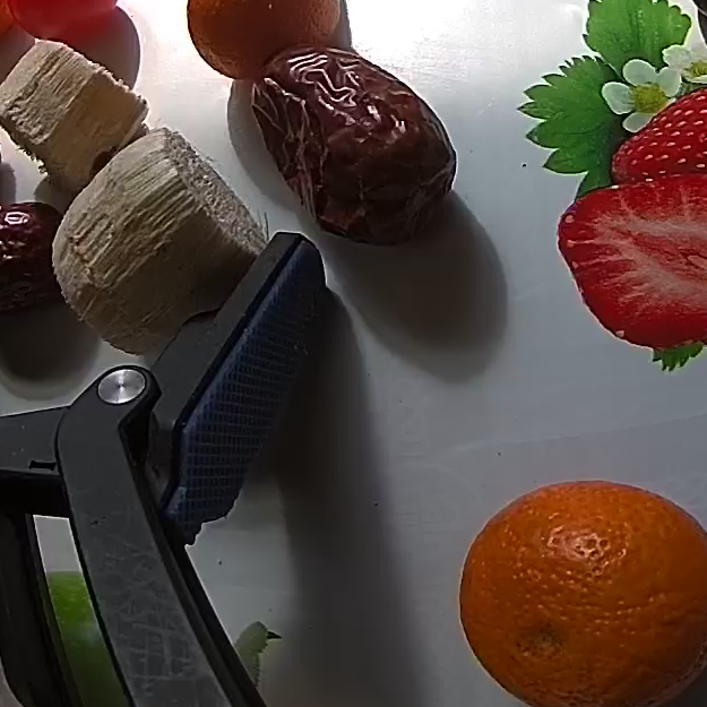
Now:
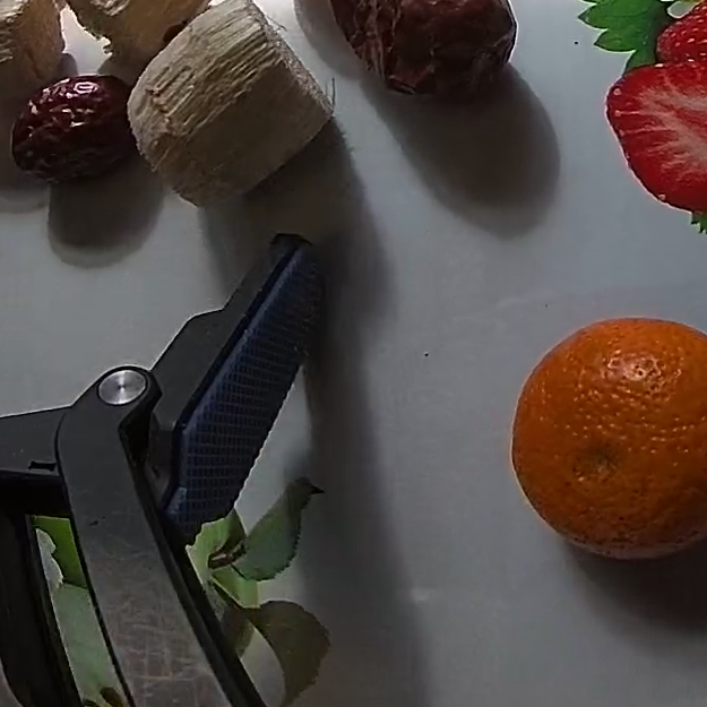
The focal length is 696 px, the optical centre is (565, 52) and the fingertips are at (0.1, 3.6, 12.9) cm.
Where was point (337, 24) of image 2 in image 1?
[268, 152]
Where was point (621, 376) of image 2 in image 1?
[561, 555]
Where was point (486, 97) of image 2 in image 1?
[427, 232]
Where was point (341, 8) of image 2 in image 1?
[270, 136]
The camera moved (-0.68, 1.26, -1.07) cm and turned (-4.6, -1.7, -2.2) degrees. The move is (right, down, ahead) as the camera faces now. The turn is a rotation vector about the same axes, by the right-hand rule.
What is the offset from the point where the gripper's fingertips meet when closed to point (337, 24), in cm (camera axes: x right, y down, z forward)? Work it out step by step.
In image 1: (268, 152)
Lens distortion: too large to triangulate
Depth by eye ≈ 13.6 cm
Right of the camera ≈ -4.6 cm
Down from the camera ≈ -0.6 cm
Offset = (right, down, depth) - fingertips = (-4.6, -0.6, 13.6) - (0.1, 3.6, 12.9) = (-4.7, -4.2, 0.7) cm
Between the fingers? no
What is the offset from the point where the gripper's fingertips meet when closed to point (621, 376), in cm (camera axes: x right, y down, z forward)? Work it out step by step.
In image 1: (561, 555)
Lens distortion: too large to triangulate
Depth by eye ≈ 8.3 cm
Right of the camera ≈ 0.7 cm
Down from the camera ≈ 4.2 cm
Offset = (right, down, depth) - fingertips = (0.7, 4.2, 8.3) - (0.1, 3.6, 12.9) = (0.6, 0.6, -4.6) cm
Between the fingers? maybe
